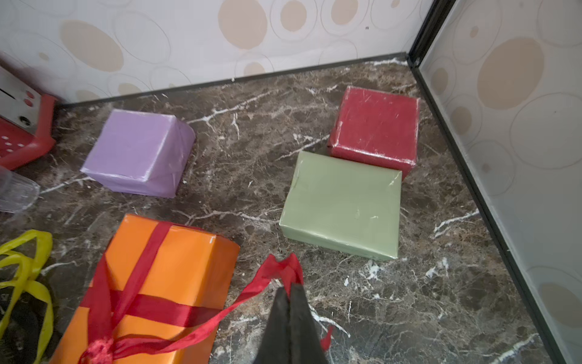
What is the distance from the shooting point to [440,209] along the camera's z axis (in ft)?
1.184

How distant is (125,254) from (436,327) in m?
0.441

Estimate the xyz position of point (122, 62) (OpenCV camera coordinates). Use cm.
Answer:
(-39.7, -26.2, 48.3)

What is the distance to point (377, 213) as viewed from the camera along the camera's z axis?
301mm

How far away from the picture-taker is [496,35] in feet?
1.177

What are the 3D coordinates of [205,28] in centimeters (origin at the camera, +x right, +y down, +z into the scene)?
(-18.4, -31.1, 44.5)

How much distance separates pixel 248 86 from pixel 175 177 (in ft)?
0.881

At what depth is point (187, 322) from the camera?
0.226m

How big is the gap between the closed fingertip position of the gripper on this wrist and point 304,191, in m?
0.233

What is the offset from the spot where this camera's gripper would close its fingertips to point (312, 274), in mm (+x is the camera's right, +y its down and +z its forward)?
(37, 94, 240)

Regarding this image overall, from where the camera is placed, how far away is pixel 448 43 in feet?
1.507

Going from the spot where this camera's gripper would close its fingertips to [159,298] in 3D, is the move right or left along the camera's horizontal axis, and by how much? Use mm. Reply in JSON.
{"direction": "left", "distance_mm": 151}

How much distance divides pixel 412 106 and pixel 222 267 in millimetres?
397

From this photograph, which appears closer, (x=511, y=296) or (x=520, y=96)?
(x=511, y=296)

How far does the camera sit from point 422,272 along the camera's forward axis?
12.85 inches

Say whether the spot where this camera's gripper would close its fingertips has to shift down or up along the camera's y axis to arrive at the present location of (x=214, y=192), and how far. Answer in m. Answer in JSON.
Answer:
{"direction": "up", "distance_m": 0.029}

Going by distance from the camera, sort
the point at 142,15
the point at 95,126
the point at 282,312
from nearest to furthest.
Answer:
the point at 282,312
the point at 142,15
the point at 95,126

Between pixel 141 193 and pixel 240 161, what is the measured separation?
0.648 ft

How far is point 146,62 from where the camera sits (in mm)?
492

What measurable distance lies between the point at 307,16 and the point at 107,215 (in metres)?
0.567

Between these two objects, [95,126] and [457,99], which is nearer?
[457,99]

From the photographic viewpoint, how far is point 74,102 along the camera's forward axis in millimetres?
547

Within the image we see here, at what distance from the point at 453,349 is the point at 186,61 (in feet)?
2.383

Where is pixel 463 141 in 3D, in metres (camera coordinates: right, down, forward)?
(0.385, -0.080, 0.451)

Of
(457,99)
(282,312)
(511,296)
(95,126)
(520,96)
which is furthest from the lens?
(95,126)

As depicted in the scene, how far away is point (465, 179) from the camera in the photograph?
397mm
